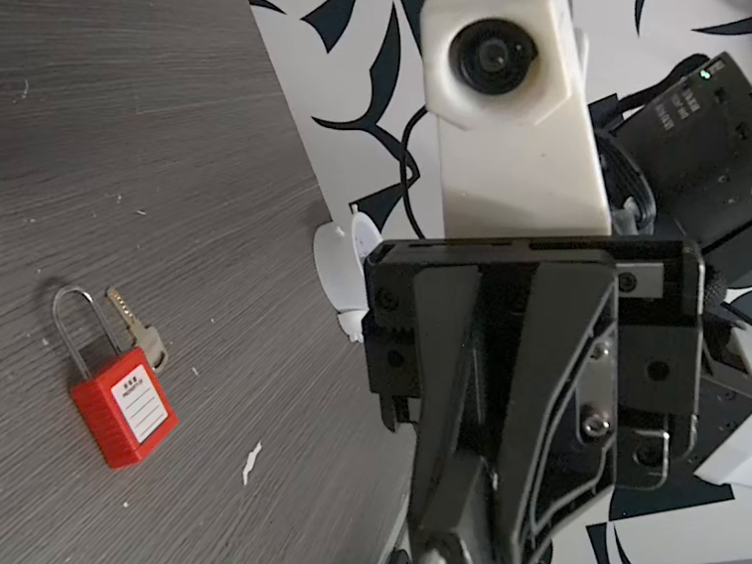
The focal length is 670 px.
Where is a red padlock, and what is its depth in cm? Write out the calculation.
Position in the image: (122, 403)
Edges: (69, 391), (142, 352)
Size in the image = sqrt((142 - 69)^2 + (391 - 352)^2) = 83 px
True size ≈ 4.0 cm
Distance = focal length * true size / size in the image = 670 * 4.0 / 83 = 32.3 cm
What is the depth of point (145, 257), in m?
0.408
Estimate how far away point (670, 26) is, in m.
0.606
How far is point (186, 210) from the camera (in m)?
0.458
